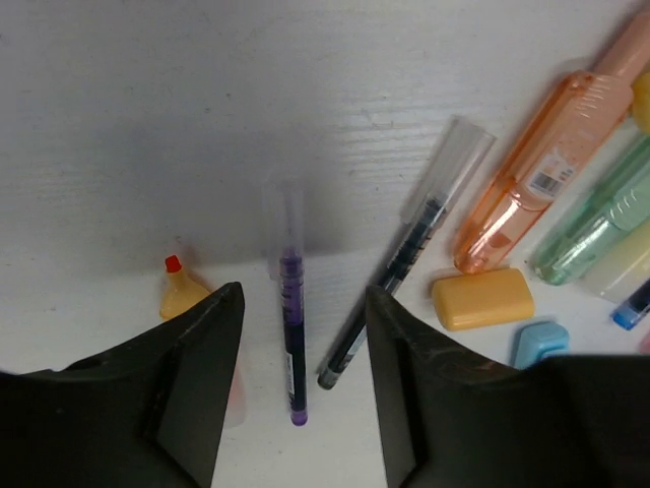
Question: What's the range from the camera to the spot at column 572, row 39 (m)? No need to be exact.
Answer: About 0.13m.

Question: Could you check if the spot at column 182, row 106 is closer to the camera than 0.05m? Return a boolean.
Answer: False

